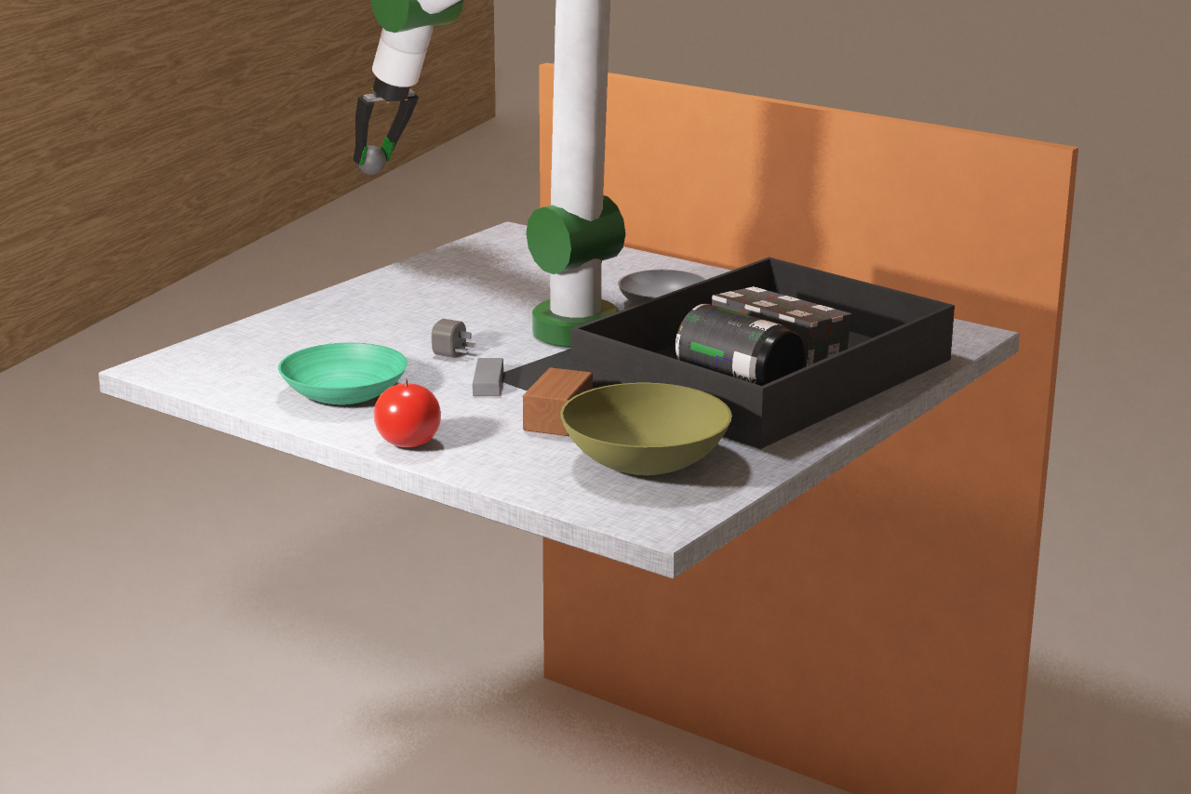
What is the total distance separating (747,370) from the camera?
2.360 meters

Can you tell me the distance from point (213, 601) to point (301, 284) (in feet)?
6.402

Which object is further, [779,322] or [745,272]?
[745,272]

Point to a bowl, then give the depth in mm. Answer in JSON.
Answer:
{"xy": [342, 371], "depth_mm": 2456}

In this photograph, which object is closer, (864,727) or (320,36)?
(864,727)

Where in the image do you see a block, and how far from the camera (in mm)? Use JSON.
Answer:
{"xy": [488, 377], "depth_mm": 2416}

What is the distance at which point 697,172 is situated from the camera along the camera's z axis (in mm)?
2983

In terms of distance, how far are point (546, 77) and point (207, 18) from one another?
273.2 cm

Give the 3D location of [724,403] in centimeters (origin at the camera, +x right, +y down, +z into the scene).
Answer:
(14.7, 0.8, 223.1)

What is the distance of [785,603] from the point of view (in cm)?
313.4

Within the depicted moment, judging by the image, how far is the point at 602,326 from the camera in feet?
8.033

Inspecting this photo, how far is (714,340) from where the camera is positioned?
2.391 m

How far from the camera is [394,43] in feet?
8.951

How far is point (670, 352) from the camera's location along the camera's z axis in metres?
2.541

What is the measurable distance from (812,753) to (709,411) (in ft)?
3.687

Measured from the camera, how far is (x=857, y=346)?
2.357m

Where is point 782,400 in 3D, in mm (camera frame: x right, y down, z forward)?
(216, 4, 2261)

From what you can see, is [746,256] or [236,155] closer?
[746,256]

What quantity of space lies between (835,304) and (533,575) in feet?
4.684
